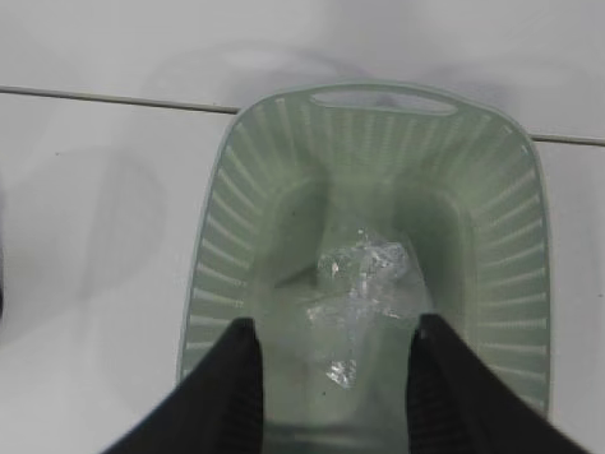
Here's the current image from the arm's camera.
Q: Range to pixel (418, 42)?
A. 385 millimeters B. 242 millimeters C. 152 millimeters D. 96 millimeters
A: A. 385 millimeters
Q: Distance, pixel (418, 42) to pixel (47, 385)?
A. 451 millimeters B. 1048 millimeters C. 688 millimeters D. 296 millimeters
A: D. 296 millimeters
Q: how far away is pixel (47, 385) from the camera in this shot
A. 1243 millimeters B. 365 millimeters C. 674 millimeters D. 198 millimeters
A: B. 365 millimeters
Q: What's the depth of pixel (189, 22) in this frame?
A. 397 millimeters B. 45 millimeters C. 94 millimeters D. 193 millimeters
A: A. 397 millimeters
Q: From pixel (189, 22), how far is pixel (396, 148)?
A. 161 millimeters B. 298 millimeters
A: A. 161 millimeters
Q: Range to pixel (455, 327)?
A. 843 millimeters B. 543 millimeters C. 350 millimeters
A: C. 350 millimeters
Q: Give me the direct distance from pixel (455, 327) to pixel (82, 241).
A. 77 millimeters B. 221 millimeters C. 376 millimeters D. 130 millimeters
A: B. 221 millimeters
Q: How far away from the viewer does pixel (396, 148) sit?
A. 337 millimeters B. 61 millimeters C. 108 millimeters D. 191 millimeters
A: A. 337 millimeters
